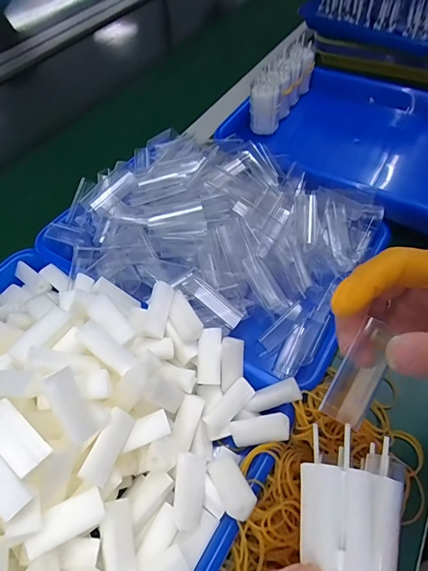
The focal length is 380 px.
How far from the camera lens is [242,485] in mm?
259

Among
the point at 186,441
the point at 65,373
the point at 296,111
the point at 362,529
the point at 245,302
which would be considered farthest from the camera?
the point at 296,111

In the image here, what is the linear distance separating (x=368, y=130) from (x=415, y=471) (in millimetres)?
522

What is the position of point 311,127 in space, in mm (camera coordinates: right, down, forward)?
(156, -253, 612)

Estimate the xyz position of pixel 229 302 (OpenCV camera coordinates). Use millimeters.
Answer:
(15, 17, 366)

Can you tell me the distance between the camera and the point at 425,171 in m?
0.51

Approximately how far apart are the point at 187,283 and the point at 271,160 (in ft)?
0.60

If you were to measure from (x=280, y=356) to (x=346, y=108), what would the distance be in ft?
1.50

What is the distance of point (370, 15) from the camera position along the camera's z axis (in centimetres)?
68.9

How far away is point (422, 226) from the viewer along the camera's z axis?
1.422 feet

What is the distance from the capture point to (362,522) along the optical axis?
16.9 centimetres

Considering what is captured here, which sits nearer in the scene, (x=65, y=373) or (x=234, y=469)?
(x=65, y=373)

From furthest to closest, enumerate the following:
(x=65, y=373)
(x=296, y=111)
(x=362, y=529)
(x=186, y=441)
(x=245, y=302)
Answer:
(x=296, y=111) → (x=245, y=302) → (x=186, y=441) → (x=65, y=373) → (x=362, y=529)

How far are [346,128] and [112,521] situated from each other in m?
0.63

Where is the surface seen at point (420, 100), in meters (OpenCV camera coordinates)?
(0.308, -0.276, 0.571)

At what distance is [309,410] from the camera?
309 millimetres

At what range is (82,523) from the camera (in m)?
0.23

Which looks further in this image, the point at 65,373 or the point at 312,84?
the point at 312,84

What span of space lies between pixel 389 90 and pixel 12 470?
660 millimetres

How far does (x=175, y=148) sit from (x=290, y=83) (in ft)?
0.69

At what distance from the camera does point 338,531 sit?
0.552 feet

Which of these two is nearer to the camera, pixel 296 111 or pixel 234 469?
pixel 234 469

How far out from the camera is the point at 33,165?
1706 millimetres
